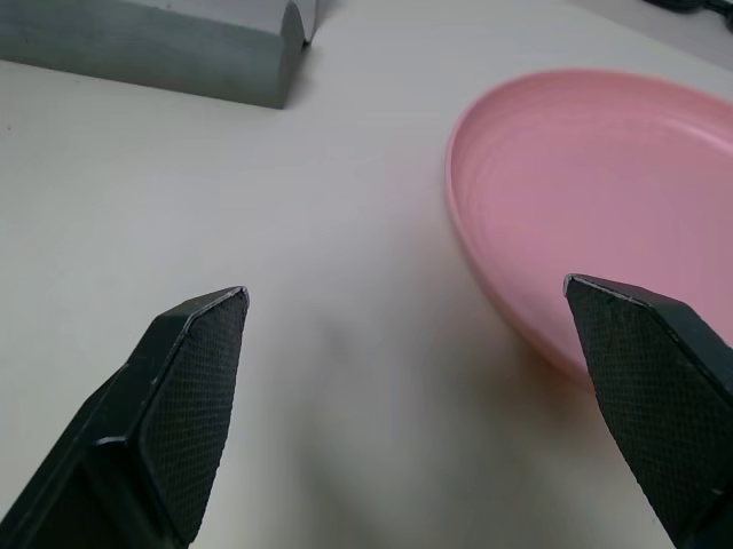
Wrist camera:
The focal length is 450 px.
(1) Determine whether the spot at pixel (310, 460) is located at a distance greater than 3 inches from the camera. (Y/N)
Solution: Y
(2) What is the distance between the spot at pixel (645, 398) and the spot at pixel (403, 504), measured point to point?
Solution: About 3.1 inches
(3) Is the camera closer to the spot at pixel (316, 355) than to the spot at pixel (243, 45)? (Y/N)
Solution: Y
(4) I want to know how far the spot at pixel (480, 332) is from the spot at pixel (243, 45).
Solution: About 6.5 inches
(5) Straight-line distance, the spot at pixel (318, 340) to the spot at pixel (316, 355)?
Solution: About 0.2 inches
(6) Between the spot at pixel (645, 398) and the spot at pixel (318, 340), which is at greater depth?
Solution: The spot at pixel (318, 340)
